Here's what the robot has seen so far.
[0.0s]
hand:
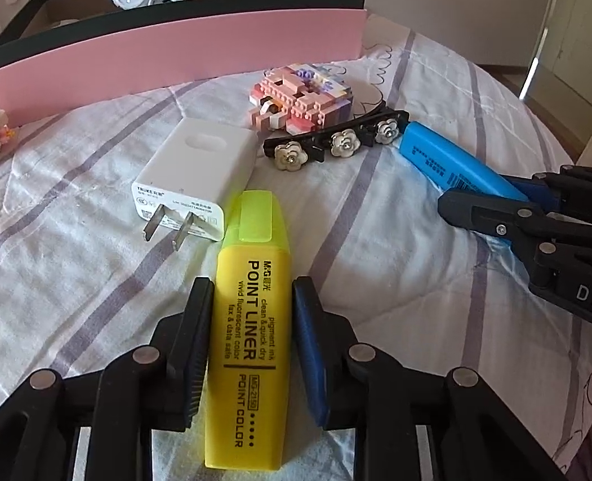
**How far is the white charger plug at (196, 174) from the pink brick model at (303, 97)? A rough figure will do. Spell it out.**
Seventy-nine millimetres

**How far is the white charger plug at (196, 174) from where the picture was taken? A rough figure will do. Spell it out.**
One hundred twenty-six millimetres

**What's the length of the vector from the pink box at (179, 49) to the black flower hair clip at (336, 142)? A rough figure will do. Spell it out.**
One hundred twenty-one millimetres

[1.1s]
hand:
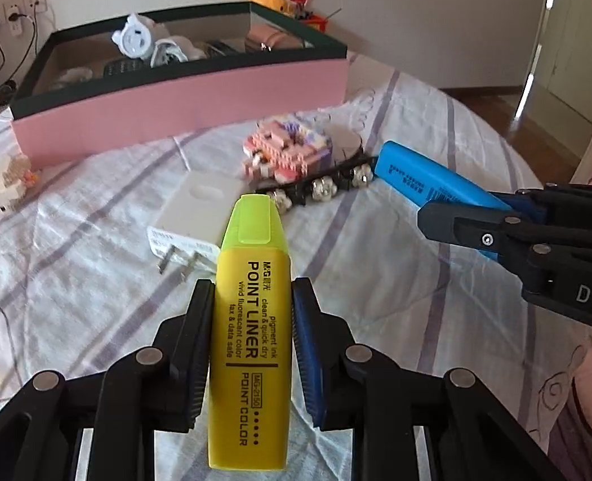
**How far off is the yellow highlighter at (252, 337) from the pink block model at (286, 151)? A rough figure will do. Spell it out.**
One hundred thirty-eight millimetres

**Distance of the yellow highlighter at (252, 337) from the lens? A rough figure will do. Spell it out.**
One hundred one millimetres

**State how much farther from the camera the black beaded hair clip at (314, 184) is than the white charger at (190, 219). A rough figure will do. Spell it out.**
Forty millimetres

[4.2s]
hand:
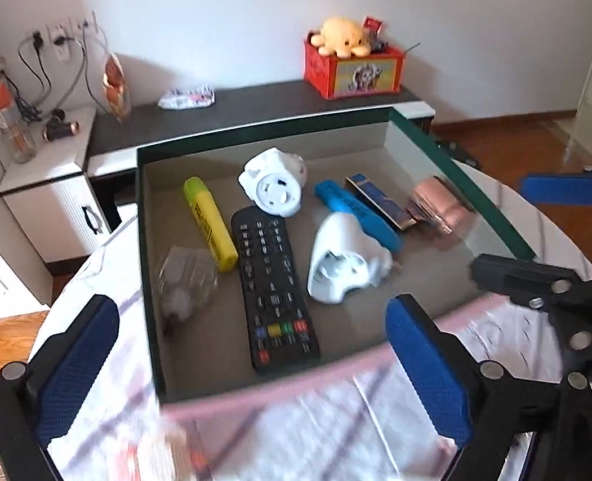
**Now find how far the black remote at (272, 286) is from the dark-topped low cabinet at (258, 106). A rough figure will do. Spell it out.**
Nine hundred fifty-eight millimetres

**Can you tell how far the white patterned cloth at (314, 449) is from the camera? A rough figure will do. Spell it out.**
One hundred ninety millimetres

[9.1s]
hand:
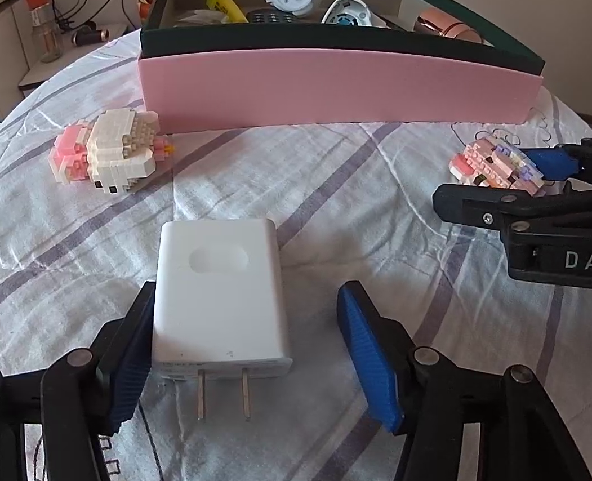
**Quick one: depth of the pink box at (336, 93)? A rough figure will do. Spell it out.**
One hundred seventy-six millimetres

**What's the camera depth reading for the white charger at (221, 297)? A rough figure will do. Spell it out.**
Ninety-seven millimetres

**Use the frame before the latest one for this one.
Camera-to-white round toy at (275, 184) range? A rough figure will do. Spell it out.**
Two hundred seventy-six millimetres

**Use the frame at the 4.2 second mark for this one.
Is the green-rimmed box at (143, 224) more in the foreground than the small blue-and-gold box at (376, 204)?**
Yes

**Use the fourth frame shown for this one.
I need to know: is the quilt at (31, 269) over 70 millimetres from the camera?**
Yes

